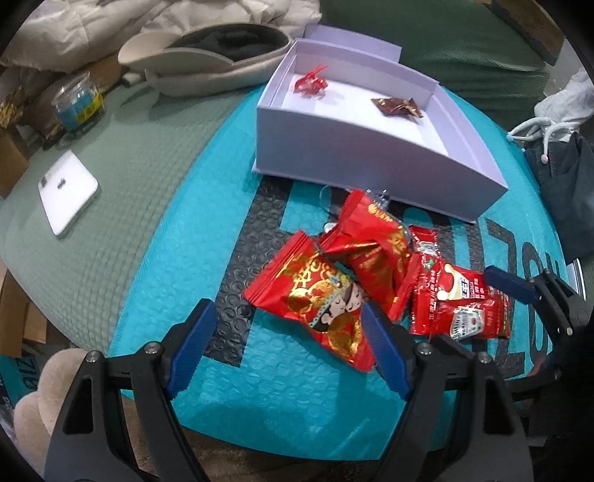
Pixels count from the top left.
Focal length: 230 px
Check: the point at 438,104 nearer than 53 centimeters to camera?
Yes
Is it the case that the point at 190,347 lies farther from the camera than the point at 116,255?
No
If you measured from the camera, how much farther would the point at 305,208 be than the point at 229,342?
4.8 centimeters
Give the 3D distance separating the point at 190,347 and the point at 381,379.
11.2 centimeters
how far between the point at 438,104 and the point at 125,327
42.7 centimeters
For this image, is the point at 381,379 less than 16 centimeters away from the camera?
Yes
